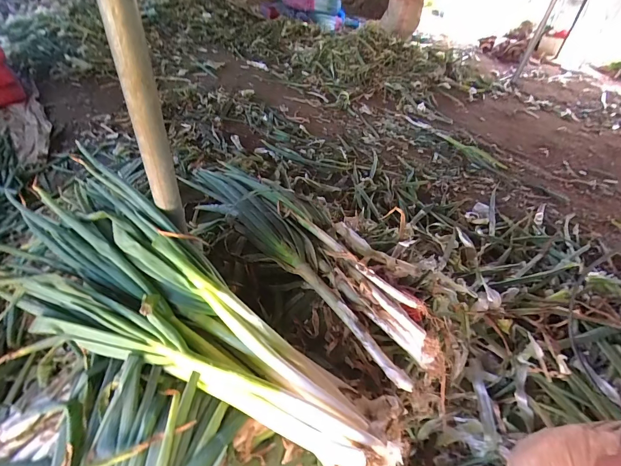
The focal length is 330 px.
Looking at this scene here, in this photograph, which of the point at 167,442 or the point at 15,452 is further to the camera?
the point at 15,452

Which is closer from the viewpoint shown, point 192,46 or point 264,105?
point 264,105

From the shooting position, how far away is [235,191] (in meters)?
1.131

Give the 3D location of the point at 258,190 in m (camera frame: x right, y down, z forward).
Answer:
(-0.171, -0.140, 1.103)

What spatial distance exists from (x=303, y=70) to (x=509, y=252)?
1657mm

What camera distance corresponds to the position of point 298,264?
895 mm

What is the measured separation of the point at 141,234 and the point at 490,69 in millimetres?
2431

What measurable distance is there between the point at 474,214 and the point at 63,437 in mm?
1653

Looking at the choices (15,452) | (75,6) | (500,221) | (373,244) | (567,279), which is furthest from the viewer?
(75,6)

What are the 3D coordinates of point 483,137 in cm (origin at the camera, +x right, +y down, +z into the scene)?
(100.5, -55.4, 194.4)

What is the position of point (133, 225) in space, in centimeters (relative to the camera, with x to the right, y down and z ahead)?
(-41.1, -1.8, 77.5)

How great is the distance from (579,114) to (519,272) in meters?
1.405

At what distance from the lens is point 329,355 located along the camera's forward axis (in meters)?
0.763

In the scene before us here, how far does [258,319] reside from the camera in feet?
2.318

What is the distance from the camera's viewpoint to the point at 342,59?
6.872 ft

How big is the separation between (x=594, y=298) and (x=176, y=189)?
4.583 ft

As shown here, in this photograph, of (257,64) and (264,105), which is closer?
(264,105)

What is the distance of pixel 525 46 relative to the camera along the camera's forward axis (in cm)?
222.1

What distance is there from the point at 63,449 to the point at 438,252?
1293mm

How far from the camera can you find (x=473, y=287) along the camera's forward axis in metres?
1.218

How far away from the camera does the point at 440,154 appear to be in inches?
74.12

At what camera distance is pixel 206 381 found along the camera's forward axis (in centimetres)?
64.8

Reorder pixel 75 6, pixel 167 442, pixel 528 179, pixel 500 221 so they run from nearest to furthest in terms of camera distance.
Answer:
pixel 167 442 → pixel 500 221 → pixel 528 179 → pixel 75 6
